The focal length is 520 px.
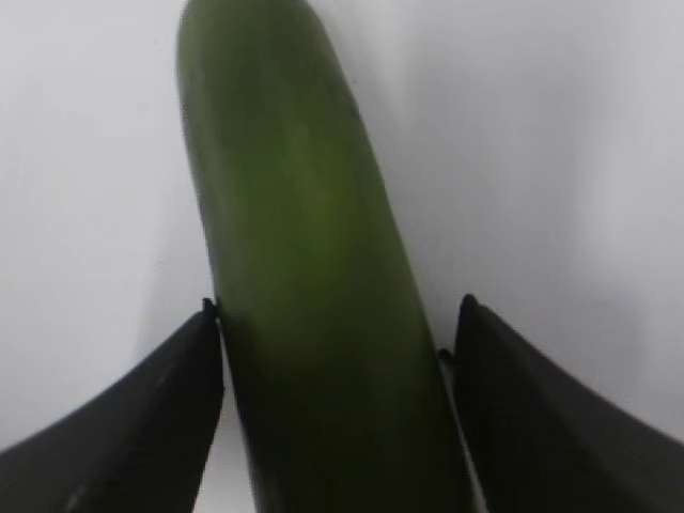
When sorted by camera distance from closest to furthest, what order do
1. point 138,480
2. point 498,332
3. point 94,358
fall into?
point 138,480 < point 498,332 < point 94,358

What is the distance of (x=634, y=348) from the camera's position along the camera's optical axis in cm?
12.4

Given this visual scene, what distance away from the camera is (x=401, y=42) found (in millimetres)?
148

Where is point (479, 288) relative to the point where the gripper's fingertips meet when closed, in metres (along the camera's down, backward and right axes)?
(-0.013, -0.012, 0.035)

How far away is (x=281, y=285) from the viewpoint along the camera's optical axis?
9.8 centimetres

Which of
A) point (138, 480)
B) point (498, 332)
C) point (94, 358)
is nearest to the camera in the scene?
point (138, 480)

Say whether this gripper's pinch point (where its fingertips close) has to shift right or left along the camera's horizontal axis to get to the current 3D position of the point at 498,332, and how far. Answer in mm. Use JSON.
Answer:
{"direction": "right", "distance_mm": 32}

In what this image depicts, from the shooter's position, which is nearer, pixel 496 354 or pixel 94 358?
pixel 496 354

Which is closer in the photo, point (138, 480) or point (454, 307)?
point (138, 480)

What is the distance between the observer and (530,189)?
13.4 cm

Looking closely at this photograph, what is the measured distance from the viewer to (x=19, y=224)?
0.160 metres

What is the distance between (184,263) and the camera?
14.8 cm

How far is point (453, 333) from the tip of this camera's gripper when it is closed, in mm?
31

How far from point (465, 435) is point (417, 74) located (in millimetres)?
94

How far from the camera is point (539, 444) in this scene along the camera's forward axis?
80 mm

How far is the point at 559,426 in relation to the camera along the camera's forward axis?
2.95 inches

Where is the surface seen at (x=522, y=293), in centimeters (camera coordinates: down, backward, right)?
(1.4, -13.0, 4.4)

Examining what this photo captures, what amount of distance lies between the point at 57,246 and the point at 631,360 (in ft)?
0.517

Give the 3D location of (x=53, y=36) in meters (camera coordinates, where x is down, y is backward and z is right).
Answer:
(-0.064, -0.170, -0.093)

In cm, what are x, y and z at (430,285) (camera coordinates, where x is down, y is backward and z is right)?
(1.3, -13.5, 2.2)

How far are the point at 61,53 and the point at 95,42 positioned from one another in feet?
0.040

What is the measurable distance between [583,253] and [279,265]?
0.077 meters

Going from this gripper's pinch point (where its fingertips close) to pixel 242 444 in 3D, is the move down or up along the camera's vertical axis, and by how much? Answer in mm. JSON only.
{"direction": "down", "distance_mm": 28}

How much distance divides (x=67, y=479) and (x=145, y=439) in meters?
0.016

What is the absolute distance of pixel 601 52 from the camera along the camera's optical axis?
0.137 m

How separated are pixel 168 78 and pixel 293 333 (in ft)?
0.331

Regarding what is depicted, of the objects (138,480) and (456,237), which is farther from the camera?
(456,237)
